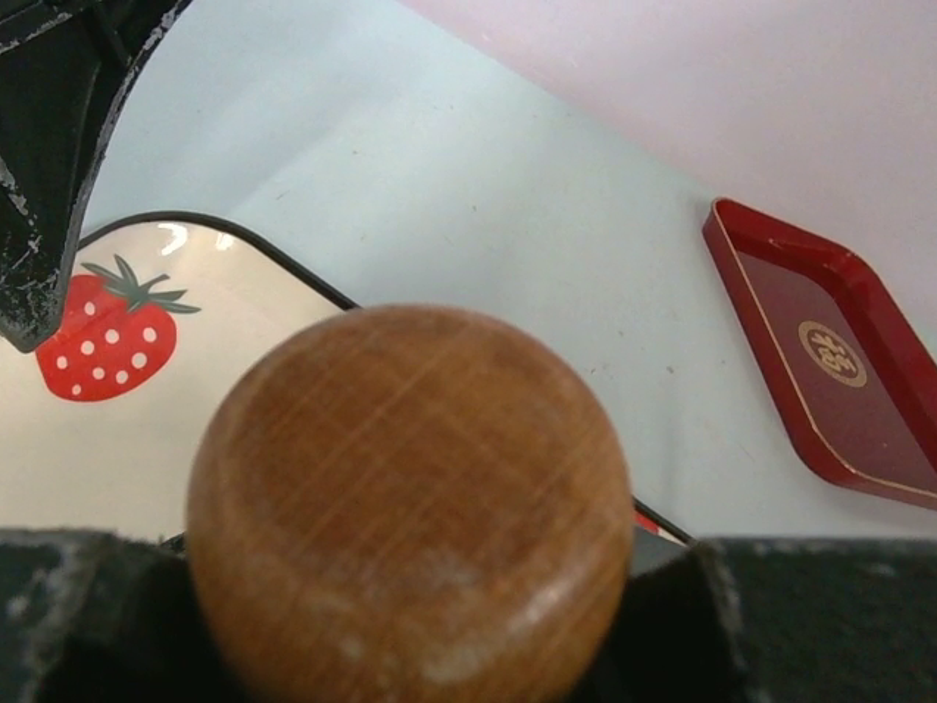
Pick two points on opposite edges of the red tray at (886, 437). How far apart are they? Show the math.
Physical size: about 24.3 cm
Opposite edges: (727, 200), (934, 509)
Size in pixels = sqrt((934 - 727)^2 + (509 - 200)^2) = 372 px
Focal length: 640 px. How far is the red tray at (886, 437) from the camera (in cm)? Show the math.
Depth = focal length * physical size / size in pixels = 640 * 24.3 / 372 = 41.8 cm
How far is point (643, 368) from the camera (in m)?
0.34
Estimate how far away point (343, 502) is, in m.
0.06
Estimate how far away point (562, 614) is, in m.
0.06
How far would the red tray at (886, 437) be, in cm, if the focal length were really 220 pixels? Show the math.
Depth = focal length * physical size / size in pixels = 220 * 24.3 / 372 = 14.4 cm
